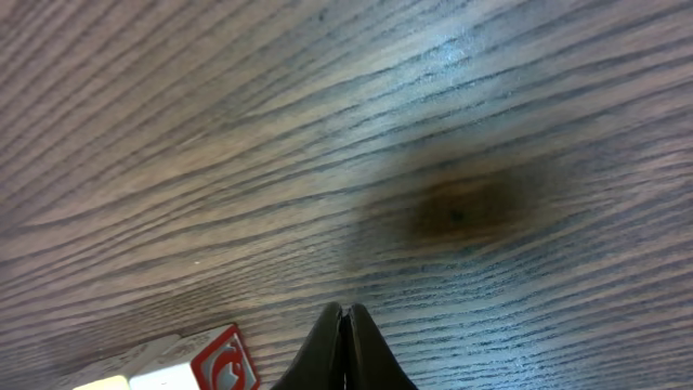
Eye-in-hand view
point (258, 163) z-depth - 5.4 inches
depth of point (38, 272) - 7.0 inches
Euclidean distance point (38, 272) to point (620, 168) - 10.0 inches
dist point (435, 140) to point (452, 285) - 2.0 inches
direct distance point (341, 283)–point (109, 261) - 4.5 inches
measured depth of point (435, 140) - 4.6 inches
